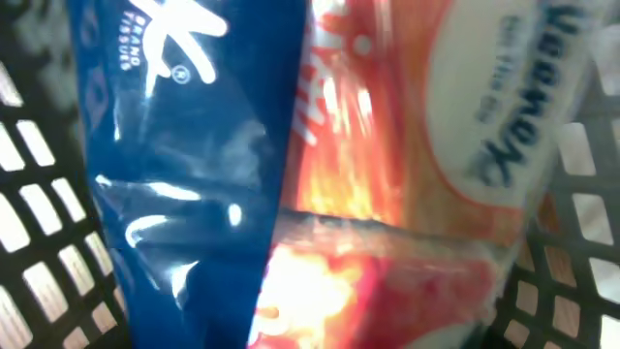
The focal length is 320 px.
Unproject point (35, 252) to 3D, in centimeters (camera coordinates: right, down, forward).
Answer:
(-12.6, 3.7, 14.4)

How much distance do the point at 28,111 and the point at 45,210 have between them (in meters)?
0.064

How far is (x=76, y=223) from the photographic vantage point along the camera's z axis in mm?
177

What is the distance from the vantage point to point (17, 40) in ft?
0.616

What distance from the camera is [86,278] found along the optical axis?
0.168 metres

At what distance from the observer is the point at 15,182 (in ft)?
0.495

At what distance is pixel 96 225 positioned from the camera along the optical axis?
193 mm

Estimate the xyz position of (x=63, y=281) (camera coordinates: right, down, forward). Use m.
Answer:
(-0.120, 0.053, 0.153)

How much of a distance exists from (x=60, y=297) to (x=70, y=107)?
11.9cm

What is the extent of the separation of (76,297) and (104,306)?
0.019 metres

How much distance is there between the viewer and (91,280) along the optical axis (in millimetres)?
170

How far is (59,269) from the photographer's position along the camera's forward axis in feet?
0.503

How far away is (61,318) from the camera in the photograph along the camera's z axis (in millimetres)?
145

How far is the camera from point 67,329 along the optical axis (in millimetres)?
145

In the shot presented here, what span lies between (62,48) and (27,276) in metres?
0.141

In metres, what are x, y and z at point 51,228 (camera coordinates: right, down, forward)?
(-0.131, 0.028, 0.159)

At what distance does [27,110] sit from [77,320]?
0.399ft
